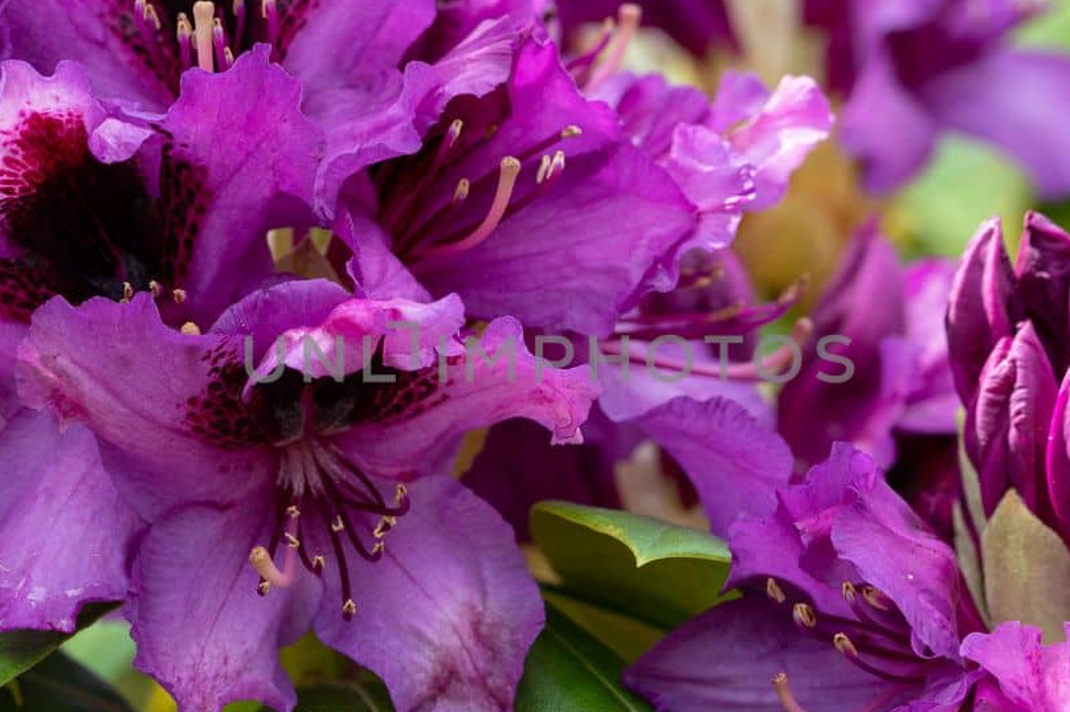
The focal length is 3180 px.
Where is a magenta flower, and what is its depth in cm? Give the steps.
Position in the image: (297, 496)
Opposite edges: (35, 399), (534, 585)
Apparent span = sqrt((534 - 35)**2 + (585 - 399)**2) = 533 px
Physical span ~ 6.0 cm
Depth = focal length * physical span / apparent span = 3180 * 6.0 / 533 = 35.8 cm
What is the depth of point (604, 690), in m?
0.368
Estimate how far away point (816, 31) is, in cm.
52.7
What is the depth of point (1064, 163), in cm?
49.6
